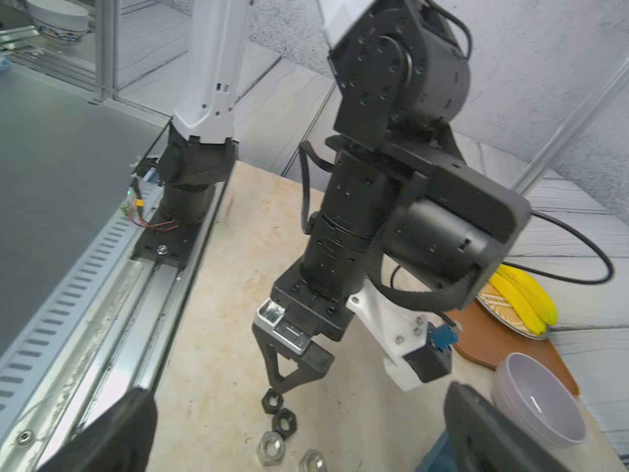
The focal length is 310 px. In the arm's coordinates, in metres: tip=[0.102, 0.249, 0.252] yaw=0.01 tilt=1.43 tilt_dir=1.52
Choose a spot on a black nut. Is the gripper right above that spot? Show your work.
Black nut: at (285, 416)
Spot straight below the gripper: below the image
Error right in the image ≈ 0.075 m
Error up in the image ≈ 0.101 m
Image right, in the arm's axes = (cos(yaw), sin(yaw)) = (cos(0.01), sin(0.01)) = (1.000, 0.010)
Image up, in the arm's axes = (-sin(yaw), cos(yaw)) = (-0.010, 1.000)
Move = error right · image right + error up · image up = 0.075 · (1.000, 0.010) + 0.101 · (-0.010, 1.000) = (0.074, 0.102) m
Target = tip + move = (0.102, 0.249) + (0.074, 0.102) = (0.176, 0.351) m
Length of the move = √(0.074² + 0.102²) = 0.126 m
Lined up (within 0.02 m)? 0.126 ≥ 0.02, so no
